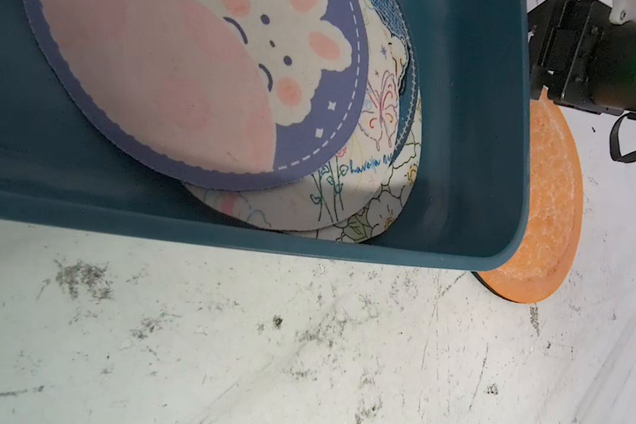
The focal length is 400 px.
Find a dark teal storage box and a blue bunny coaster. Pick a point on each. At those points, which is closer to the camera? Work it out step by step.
Dark teal storage box: pixel (472, 70), depth ≈ 31.1 cm
Blue bunny coaster: pixel (194, 70), depth ≈ 19.9 cm
Compare the depths: 19.9 < 31.1
Answer: blue bunny coaster
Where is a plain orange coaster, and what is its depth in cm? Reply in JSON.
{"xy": [553, 191], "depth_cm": 40.6}
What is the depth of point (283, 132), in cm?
21.9
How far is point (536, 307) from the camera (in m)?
0.38
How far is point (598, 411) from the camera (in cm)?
41.9
